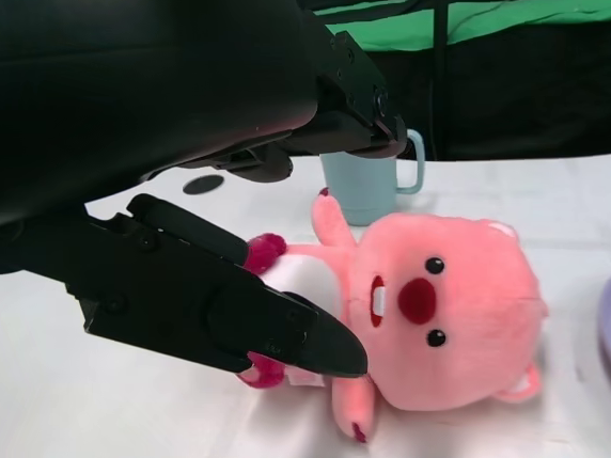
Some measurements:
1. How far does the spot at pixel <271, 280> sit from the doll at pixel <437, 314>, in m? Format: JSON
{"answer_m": 0.091}
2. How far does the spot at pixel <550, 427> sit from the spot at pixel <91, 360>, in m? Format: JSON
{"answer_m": 0.332}
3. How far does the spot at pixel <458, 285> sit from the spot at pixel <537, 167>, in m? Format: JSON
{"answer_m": 0.346}
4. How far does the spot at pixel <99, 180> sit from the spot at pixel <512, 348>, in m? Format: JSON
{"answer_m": 0.212}
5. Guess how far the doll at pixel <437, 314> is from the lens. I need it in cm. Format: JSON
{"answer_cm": 21.1}
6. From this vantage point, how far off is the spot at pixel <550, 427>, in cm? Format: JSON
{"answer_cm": 23.8}
